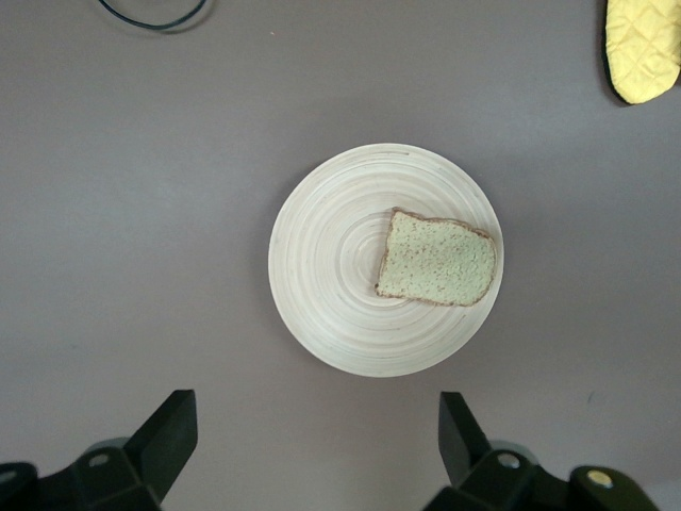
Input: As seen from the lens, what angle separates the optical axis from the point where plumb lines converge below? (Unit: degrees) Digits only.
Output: 10
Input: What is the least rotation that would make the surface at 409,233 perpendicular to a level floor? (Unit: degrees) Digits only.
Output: 79
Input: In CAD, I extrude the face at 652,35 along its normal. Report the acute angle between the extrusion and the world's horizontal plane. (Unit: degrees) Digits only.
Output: 89
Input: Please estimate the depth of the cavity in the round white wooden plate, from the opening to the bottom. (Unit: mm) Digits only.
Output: 28
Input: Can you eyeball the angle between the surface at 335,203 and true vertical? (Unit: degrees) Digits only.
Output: 74
